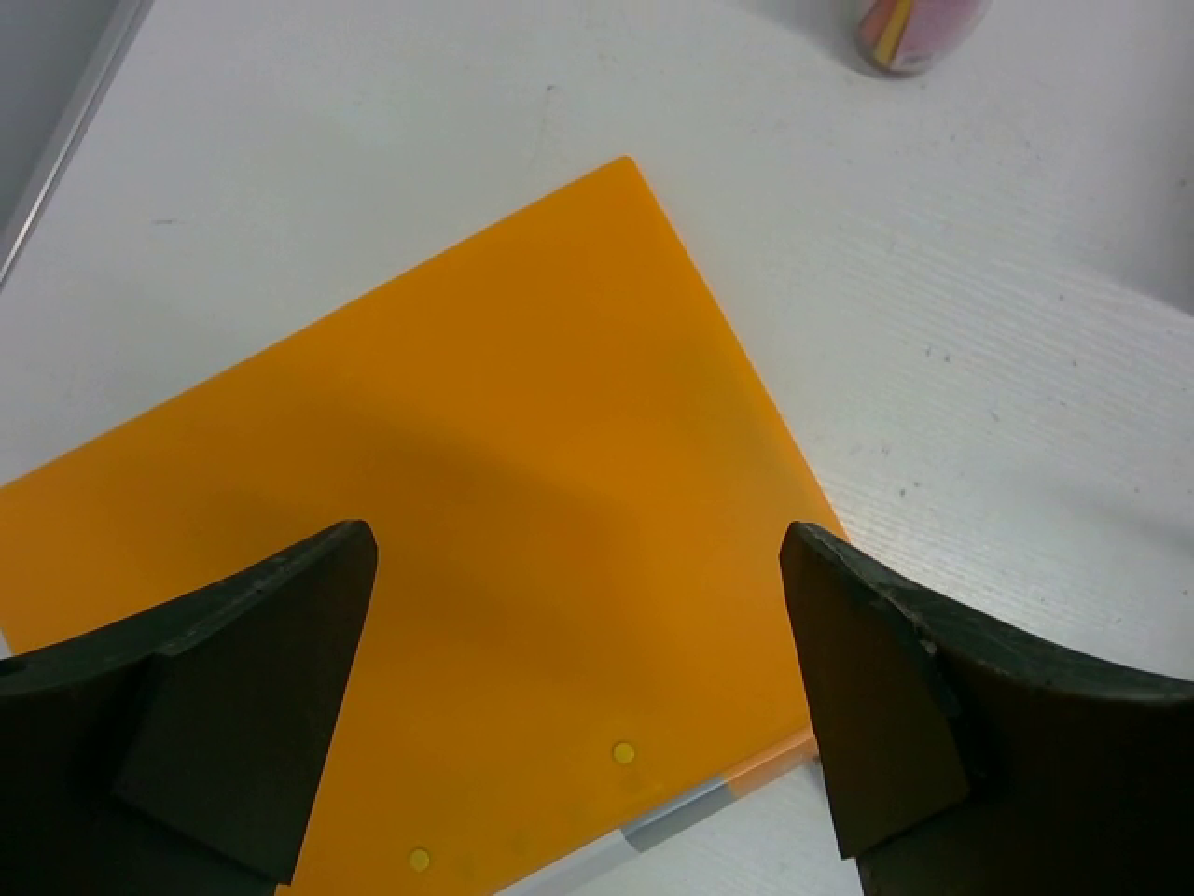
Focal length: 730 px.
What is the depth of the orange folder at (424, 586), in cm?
28.3
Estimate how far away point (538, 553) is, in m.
0.281
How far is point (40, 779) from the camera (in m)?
0.063
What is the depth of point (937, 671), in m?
0.081
